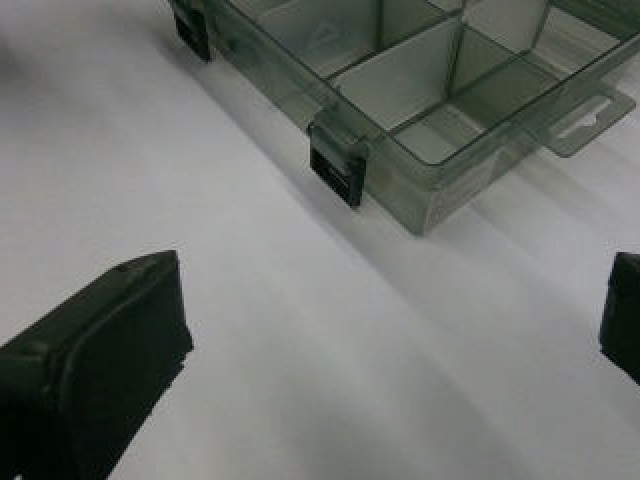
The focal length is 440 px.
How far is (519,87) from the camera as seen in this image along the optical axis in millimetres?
156

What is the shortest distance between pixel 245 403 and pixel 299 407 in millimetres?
16

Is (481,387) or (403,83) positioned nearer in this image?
(481,387)

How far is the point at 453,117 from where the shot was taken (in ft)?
0.63

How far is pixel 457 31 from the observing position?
0.17 meters

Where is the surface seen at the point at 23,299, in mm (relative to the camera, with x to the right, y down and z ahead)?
(-102, 20, 158)

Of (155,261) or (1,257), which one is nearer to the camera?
(155,261)

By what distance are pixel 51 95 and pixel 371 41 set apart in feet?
0.51

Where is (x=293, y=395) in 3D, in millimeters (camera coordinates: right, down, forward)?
(-8, 47, 134)

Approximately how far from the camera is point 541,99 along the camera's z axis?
0.445ft

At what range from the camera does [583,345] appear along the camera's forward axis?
0.441 ft

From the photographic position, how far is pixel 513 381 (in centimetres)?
13.0

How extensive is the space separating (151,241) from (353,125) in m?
0.09

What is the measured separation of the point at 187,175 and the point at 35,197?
0.197 ft

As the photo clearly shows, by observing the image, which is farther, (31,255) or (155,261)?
(31,255)

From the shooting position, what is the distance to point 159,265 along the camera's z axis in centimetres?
7.5

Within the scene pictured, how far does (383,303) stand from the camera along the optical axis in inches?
5.81
